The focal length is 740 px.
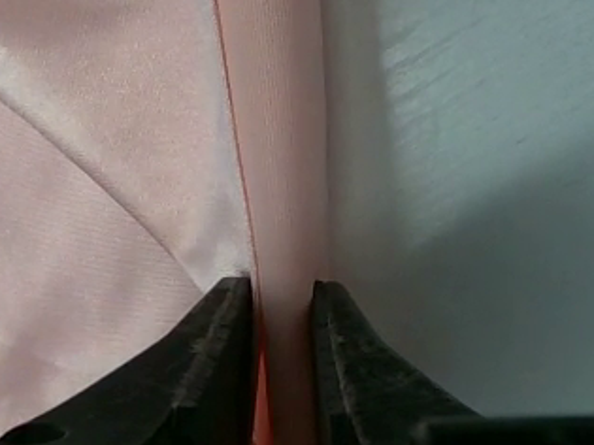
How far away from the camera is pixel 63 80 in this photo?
0.597 feet

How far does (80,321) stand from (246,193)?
0.07 m

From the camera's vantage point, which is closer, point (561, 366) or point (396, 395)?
point (396, 395)

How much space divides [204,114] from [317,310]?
0.06m

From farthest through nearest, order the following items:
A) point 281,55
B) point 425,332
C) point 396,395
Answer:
1. point 425,332
2. point 281,55
3. point 396,395

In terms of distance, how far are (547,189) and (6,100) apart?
0.13 m

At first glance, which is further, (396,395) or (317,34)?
(317,34)

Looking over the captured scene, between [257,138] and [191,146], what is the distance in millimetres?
35

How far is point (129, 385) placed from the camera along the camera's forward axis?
92 mm

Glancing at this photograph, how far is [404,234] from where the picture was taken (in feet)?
0.53

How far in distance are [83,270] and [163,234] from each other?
0.084 ft

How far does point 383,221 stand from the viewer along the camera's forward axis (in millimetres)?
162

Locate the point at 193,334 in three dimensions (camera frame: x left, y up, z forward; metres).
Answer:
(0.016, -0.017, 0.112)

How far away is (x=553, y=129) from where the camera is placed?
14.7 cm

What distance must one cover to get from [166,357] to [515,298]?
84mm

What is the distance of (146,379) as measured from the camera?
3.69 inches

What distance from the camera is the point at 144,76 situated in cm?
17.5

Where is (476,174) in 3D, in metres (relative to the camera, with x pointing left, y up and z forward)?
(-0.037, 0.010, 0.153)

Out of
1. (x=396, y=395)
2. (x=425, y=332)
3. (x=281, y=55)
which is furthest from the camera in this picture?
(x=425, y=332)

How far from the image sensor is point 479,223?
15.5 cm

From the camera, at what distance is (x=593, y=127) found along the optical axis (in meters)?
0.14

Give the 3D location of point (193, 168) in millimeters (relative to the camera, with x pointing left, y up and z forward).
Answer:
(24, 13, 175)
